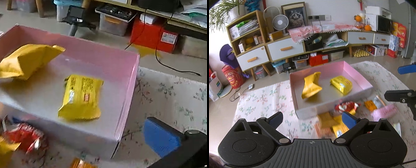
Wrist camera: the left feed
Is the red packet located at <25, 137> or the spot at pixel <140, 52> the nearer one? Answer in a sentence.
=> Between the red packet located at <25, 137> and the spot at pixel <140, 52>, the one more in the foreground is the red packet located at <25, 137>.
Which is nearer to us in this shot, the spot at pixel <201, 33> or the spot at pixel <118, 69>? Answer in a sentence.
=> Between the spot at pixel <201, 33> and the spot at pixel <118, 69>, the lens is nearest to the spot at pixel <118, 69>.
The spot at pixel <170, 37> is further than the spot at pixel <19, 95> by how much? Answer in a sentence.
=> Along the depth axis, the spot at pixel <170, 37> lies beyond the spot at pixel <19, 95> by 73.3 cm.
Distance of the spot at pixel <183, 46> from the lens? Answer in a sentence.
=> The z-distance from the camera to the spot at pixel <183, 46> is 112.3 cm.
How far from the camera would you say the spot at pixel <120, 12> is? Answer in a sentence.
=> The z-distance from the camera to the spot at pixel <120, 12> is 109.1 cm.
